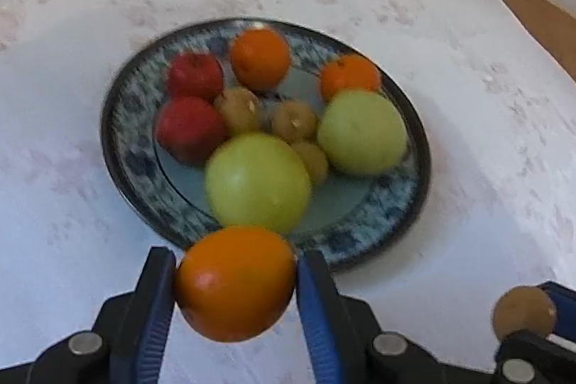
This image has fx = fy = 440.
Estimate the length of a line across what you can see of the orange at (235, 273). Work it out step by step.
Real size ~ 3.2 cm
Edge pixels: (235, 226), (235, 342)
Apparent size = 342 - 226 = 116 px
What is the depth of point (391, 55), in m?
0.31
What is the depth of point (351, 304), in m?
0.10
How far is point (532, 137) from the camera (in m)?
0.27
